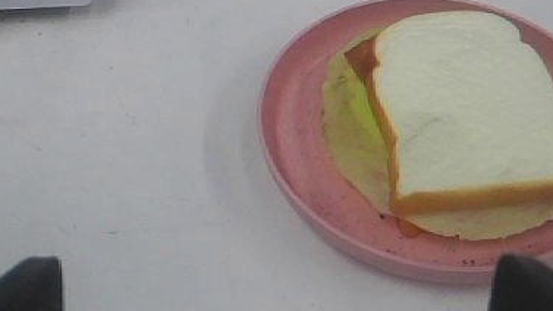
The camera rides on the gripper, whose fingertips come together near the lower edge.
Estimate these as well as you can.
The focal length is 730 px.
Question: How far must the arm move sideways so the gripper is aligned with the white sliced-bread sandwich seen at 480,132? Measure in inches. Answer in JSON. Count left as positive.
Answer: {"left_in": -4.6}

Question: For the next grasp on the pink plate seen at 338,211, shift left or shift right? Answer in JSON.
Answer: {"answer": "right"}

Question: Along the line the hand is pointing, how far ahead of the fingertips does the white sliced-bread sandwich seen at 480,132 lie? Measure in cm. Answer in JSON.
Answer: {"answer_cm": 26.6}

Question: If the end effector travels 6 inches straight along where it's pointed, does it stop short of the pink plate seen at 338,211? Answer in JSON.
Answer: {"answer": true}

